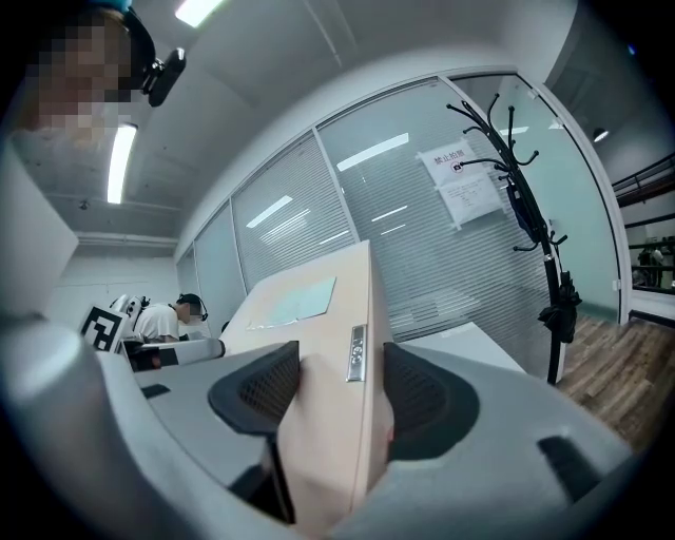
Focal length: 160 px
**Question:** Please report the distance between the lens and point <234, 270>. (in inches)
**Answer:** 53.1 in.

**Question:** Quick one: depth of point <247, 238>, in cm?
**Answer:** 128.2 cm.

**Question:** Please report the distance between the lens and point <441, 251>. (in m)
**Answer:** 0.728 m.

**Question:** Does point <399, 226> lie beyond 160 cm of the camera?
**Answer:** Nope.

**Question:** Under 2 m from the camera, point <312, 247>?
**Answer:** Yep.

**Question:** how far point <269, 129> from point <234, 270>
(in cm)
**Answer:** 145.9 cm.

